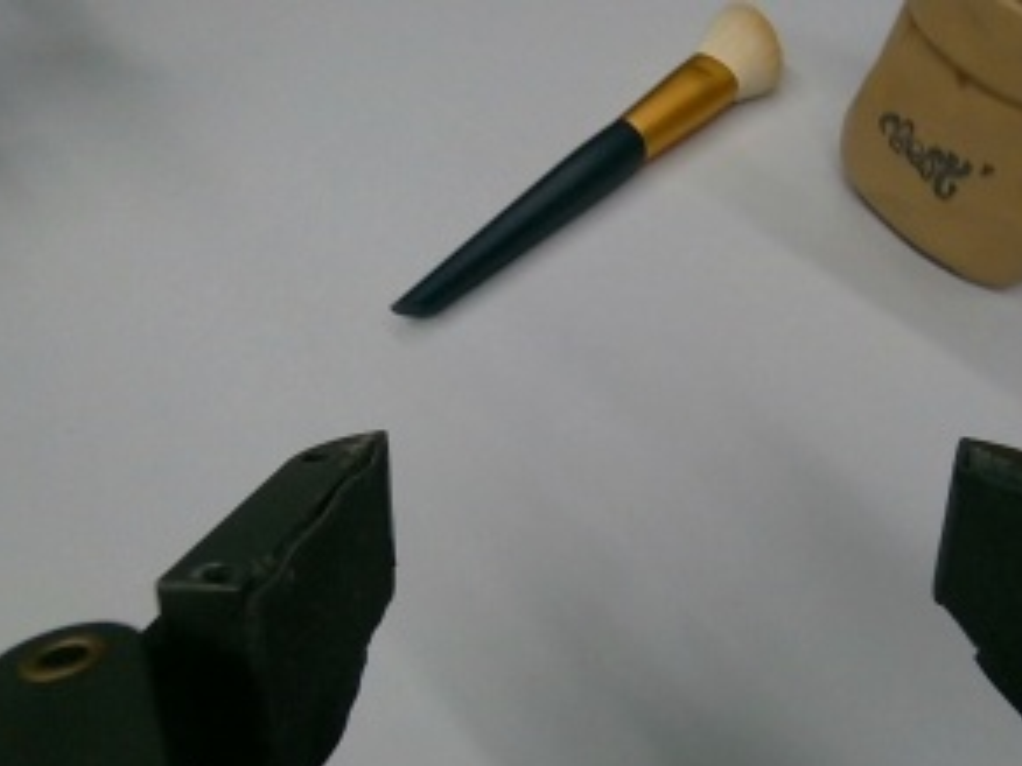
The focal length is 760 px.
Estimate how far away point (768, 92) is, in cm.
27.8
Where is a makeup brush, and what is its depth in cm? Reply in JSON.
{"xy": [733, 71], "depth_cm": 26.5}
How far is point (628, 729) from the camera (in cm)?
16.3
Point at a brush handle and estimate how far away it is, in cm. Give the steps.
Pixel: (593, 169)
Endpoints: (401, 314), (639, 136)
Size in pixels = √((639 − 401)² + (314 − 136)²) = 297 px
Physical size ≈ 9.8 cm
Depth = focal length × physical size / size in pixels = 760 × 9.8 / 297 = 25.1 cm
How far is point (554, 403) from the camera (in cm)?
21.0
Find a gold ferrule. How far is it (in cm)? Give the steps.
Pixel: (691, 96)
Endpoints: (663, 82), (697, 127)
Size in pixels = √((697 − 663)² + (127 − 82)²) = 56 px
Physical size ≈ 1.9 cm
Depth = focal length × physical size / size in pixels = 760 × 1.9 / 56 = 25.8 cm
